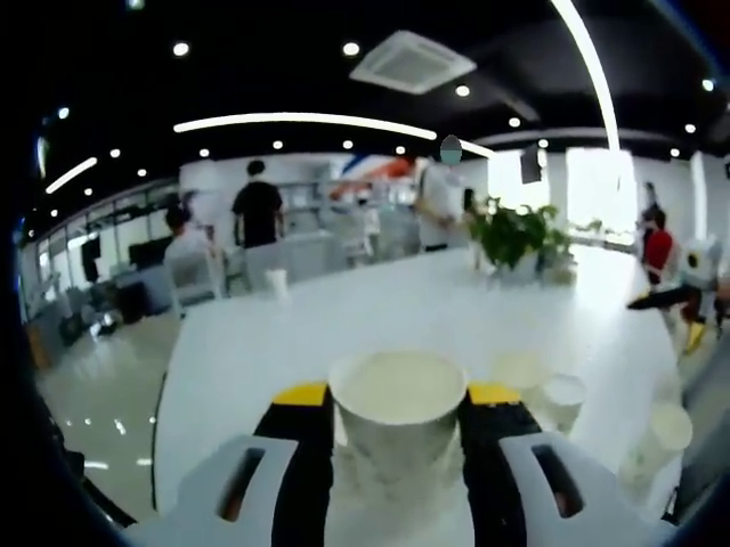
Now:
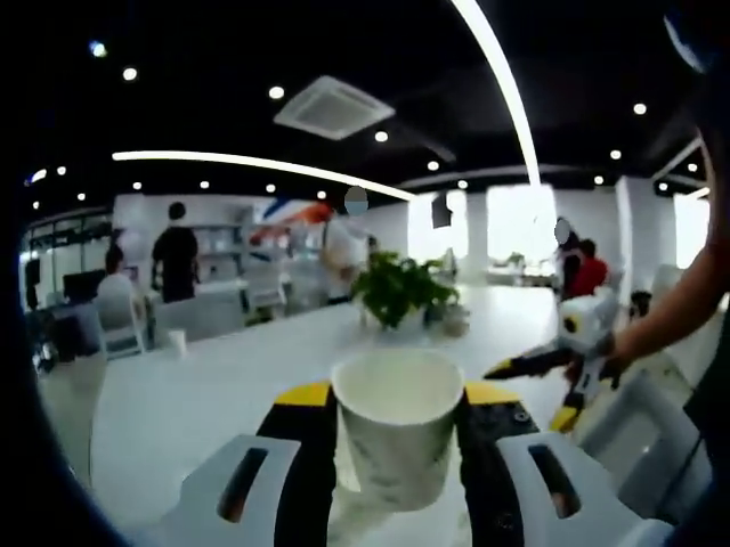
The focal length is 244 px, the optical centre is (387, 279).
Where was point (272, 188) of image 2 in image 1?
[349, 144]
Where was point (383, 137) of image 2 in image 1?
[465, 91]
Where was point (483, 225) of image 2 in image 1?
[563, 187]
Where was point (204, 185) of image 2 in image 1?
[278, 145]
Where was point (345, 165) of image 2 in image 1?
[424, 120]
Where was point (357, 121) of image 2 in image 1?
[437, 75]
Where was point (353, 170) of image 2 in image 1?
[432, 125]
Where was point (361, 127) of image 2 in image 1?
[441, 81]
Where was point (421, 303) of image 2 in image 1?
[536, 247]
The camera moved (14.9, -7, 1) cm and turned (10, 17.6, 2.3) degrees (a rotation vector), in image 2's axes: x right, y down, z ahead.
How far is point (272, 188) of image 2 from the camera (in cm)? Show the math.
Same point in image 1: (349, 144)
Lens distortion: too large to triangulate
Depth ≈ 471.9 cm
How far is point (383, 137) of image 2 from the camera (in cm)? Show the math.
Same point in image 1: (465, 91)
Lens distortion: too large to triangulate
Depth ≈ 259.8 cm
